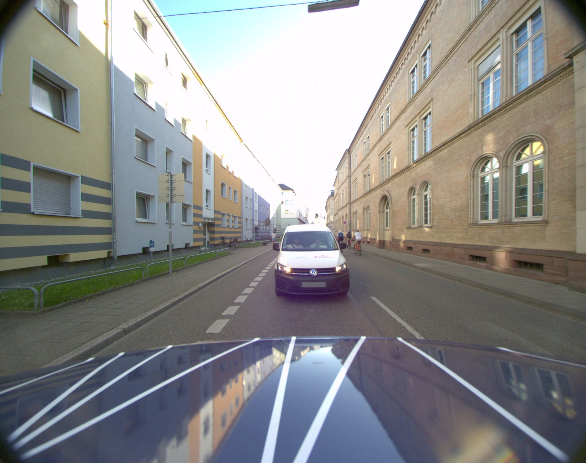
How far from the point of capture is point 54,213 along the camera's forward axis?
622 cm

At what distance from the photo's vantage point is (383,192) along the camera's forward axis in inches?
717

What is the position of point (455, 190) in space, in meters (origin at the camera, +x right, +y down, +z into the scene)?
(7.53, -2.01, 9.61)

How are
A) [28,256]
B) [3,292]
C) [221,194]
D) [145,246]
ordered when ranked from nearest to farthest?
1. [3,292]
2. [28,256]
3. [145,246]
4. [221,194]

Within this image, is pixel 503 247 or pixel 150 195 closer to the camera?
pixel 503 247

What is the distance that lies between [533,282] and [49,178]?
582 inches

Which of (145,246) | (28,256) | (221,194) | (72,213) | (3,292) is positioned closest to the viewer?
(3,292)

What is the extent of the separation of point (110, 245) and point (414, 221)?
16185mm

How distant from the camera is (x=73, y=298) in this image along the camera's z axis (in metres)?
4.52

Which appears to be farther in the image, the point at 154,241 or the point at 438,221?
the point at 438,221

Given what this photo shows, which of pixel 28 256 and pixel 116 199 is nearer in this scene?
pixel 28 256

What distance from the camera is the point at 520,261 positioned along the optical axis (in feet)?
21.8

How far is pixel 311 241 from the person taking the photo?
665 centimetres

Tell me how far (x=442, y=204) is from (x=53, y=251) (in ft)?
50.4

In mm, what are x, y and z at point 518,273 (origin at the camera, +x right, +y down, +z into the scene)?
(7328, 1305, 6704)

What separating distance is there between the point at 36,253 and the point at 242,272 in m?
5.83

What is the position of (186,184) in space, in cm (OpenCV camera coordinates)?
(-668, -305, 1275)

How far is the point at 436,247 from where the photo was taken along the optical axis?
10842 mm

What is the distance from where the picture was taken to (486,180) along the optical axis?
8498 mm

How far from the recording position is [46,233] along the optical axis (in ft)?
18.9

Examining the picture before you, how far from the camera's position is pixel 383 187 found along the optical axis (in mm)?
18458

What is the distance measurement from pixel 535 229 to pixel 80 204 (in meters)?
14.3

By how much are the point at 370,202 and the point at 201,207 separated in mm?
16665
